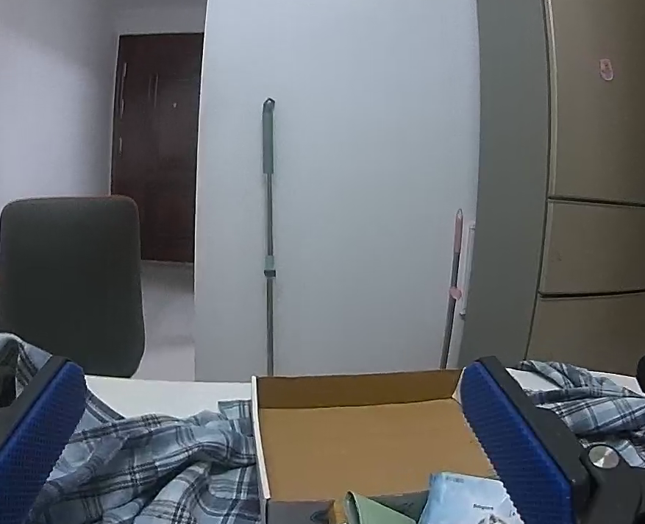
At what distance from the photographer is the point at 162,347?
2.42m

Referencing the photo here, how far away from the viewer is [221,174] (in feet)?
4.66

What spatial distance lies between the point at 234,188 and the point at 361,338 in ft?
2.23

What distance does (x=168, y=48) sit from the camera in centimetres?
364.1

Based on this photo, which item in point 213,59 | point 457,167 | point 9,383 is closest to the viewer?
point 9,383

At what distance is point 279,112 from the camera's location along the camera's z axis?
55.30 inches

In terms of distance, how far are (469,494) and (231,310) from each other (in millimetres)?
1310

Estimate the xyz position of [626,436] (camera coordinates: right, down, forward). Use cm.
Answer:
(33.8, 19.5, 38.7)

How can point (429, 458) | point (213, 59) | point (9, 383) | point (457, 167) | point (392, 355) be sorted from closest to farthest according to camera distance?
point (9, 383)
point (429, 458)
point (213, 59)
point (457, 167)
point (392, 355)

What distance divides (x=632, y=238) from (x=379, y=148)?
0.87 m

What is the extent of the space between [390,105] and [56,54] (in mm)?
2466

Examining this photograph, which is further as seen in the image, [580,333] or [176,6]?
[176,6]

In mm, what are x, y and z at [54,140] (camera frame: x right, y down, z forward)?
(-1859, -826, 2668)

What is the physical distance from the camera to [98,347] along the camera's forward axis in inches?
41.09

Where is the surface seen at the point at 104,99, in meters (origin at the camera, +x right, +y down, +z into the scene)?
(-1.929, -1.434, 3.502)

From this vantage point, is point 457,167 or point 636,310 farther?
point 457,167

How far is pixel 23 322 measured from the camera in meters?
0.91

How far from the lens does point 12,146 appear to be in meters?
2.12

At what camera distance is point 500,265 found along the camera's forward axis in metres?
1.34

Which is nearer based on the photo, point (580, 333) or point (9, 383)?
point (9, 383)

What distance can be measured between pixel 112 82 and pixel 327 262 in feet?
11.03

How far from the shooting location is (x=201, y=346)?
5.018 feet

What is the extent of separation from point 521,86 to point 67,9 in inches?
118.64
